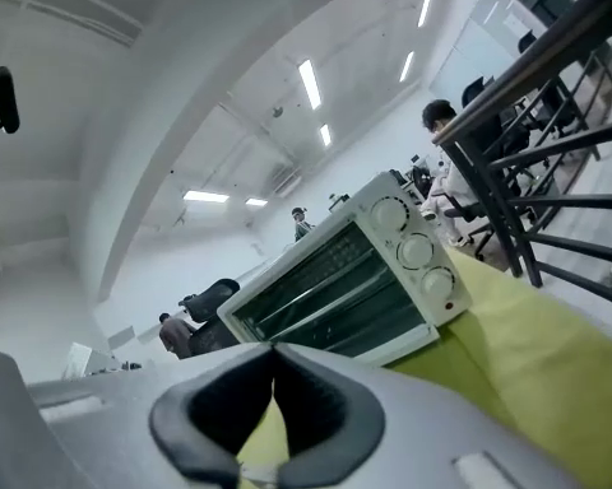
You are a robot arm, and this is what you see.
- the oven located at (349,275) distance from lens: 33.5 centimetres
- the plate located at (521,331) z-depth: Not found
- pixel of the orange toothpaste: Not in view
